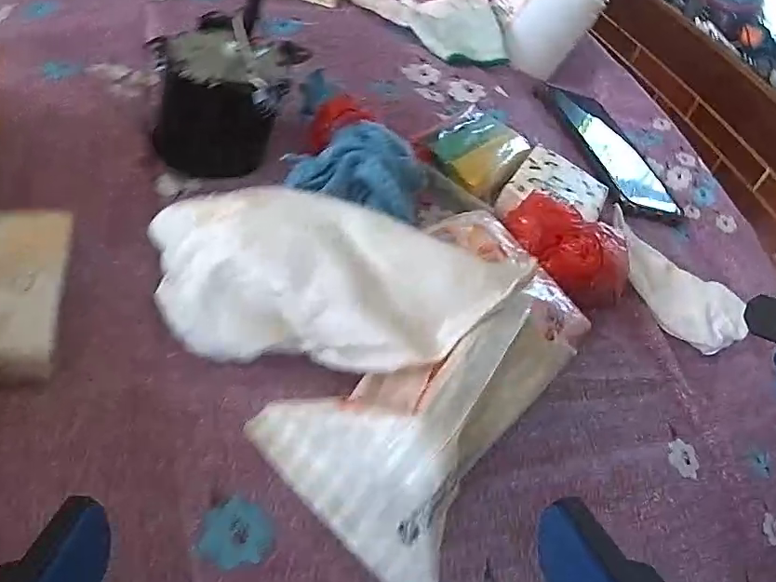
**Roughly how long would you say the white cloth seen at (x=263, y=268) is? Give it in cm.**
11.5 cm.

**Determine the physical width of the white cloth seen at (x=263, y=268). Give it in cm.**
5.4 cm.

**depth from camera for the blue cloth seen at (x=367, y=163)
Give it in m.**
0.226 m.

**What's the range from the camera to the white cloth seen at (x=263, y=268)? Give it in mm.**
174 mm.

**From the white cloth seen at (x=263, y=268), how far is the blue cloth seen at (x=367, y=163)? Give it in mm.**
81 mm.

